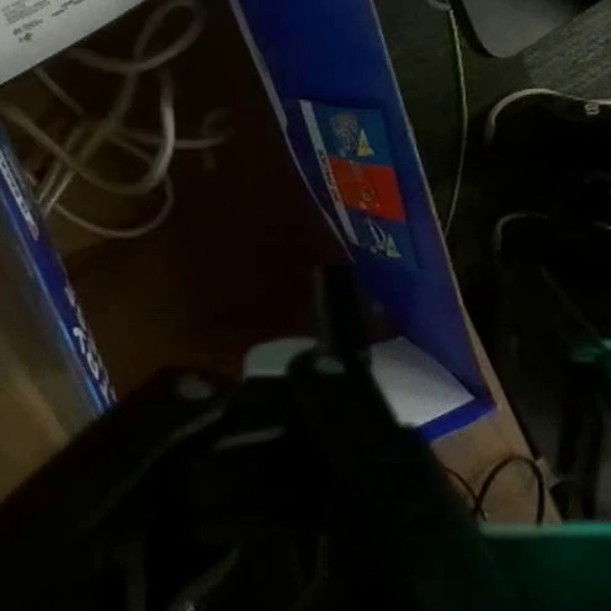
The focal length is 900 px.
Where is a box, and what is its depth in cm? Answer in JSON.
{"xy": [230, 298], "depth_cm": 60.1}
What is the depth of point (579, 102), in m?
1.456
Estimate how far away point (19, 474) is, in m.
0.578
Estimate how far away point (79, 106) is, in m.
0.544
